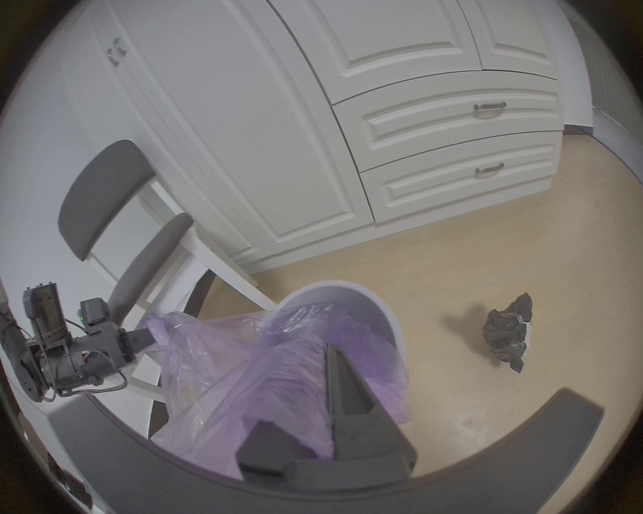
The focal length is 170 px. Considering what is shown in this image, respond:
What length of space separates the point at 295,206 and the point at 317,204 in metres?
0.07

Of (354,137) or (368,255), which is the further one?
(368,255)

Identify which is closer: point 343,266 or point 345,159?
point 345,159

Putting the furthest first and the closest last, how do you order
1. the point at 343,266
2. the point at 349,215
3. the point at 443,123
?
the point at 343,266, the point at 349,215, the point at 443,123

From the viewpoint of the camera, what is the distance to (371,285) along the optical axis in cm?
50.8

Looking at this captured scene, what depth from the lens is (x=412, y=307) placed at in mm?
409

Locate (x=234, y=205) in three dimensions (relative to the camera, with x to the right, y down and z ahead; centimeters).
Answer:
(-28.5, -17.1, 52.1)

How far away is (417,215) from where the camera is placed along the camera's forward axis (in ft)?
1.71

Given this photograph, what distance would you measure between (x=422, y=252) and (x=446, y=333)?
0.25 meters

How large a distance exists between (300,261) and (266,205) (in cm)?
28.5

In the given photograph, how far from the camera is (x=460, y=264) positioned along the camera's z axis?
0.41 metres

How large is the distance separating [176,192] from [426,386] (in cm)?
89.8

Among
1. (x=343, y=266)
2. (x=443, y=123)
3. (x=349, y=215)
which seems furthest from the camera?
(x=343, y=266)

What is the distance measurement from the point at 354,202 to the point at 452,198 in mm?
316

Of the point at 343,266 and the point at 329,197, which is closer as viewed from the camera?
the point at 329,197

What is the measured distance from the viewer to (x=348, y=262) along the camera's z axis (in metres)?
0.61

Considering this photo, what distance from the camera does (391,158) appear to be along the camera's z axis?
1.283ft

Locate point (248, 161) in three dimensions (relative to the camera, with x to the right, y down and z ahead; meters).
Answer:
(-0.197, -0.260, 0.412)

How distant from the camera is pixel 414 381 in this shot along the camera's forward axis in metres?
0.30

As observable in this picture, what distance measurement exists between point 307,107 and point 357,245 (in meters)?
0.47

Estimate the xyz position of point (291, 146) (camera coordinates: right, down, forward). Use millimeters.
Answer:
(-74, -276, 386)

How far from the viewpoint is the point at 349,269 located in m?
0.58

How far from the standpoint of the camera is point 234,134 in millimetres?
355
